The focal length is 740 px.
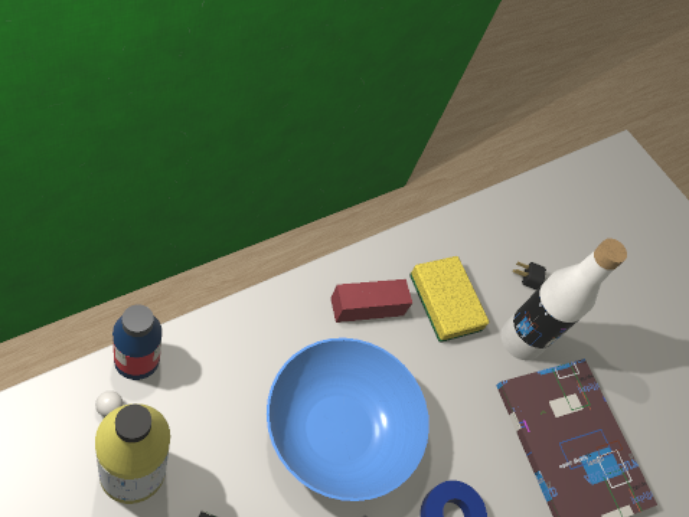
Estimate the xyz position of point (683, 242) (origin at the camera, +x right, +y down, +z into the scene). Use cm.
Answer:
(52.8, -2.5, 113.3)

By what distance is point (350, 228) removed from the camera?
5.869 feet

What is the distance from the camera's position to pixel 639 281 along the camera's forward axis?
1.071m

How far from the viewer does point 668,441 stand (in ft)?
3.106

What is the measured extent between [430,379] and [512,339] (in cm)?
12.1

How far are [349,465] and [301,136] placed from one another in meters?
0.749

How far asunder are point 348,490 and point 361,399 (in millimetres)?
114

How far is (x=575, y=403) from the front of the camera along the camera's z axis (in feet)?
3.043

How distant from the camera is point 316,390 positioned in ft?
2.832

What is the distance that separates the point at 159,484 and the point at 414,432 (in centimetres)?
27.6

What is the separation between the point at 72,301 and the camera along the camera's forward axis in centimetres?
147.5

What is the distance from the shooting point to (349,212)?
1.811m

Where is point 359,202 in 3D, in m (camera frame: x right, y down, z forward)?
(0.038, -0.139, 1.824)

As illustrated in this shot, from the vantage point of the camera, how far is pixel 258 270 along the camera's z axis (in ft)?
5.486
